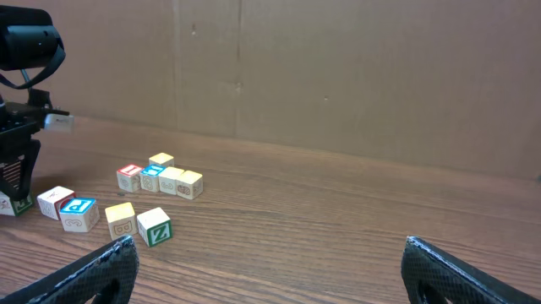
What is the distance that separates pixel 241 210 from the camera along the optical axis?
0.406 meters

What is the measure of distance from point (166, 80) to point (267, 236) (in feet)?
1.450

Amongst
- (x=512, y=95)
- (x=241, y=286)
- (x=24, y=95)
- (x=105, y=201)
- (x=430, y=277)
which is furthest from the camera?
(x=24, y=95)

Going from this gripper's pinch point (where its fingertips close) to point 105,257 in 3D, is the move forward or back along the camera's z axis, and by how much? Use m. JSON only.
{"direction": "back", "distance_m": 0.018}

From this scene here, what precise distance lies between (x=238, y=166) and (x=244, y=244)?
20.2 cm

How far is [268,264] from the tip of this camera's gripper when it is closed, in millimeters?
246

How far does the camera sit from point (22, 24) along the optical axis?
0.997 ft

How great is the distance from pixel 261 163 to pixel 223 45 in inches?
10.21

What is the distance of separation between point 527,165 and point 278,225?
1.830 ft

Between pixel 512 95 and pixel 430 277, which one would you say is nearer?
pixel 430 277

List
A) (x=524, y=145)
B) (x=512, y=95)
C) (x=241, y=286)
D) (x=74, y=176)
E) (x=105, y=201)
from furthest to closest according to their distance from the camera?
(x=524, y=145) > (x=512, y=95) > (x=74, y=176) > (x=105, y=201) > (x=241, y=286)

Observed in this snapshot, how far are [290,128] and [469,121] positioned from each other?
36.3 cm

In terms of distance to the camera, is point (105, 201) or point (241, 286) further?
point (105, 201)

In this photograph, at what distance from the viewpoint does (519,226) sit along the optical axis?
1.400 feet

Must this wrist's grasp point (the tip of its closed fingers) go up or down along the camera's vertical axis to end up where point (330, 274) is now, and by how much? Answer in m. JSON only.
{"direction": "down", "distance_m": 0.107}

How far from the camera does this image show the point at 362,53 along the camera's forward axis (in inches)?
20.94

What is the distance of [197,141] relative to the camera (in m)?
0.618

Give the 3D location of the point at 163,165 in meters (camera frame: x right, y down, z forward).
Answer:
(-0.174, 0.024, 0.457)

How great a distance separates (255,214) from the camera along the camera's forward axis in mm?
401

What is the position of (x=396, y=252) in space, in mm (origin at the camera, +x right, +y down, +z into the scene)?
(167, 133, 355)

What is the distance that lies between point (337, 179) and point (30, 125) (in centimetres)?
46.4

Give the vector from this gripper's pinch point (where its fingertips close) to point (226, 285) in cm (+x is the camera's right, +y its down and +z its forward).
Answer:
(-4.4, 10.9, 19.6)

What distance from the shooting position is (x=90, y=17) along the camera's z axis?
1.964ft

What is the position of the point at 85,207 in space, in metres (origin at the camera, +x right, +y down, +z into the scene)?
(-0.227, 0.071, 0.339)

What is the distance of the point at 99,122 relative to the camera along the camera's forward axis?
0.673 metres

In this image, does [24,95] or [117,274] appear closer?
[117,274]

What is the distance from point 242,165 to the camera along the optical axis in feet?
1.755
